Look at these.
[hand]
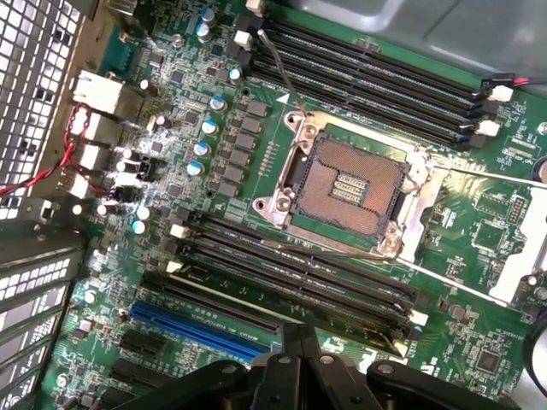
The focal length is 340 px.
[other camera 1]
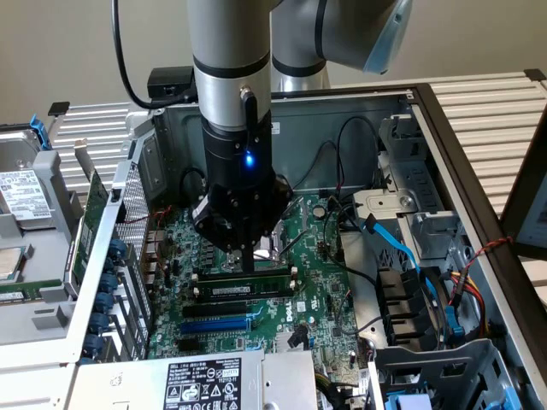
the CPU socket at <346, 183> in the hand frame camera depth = 210 mm
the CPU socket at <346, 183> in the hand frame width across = 59 mm
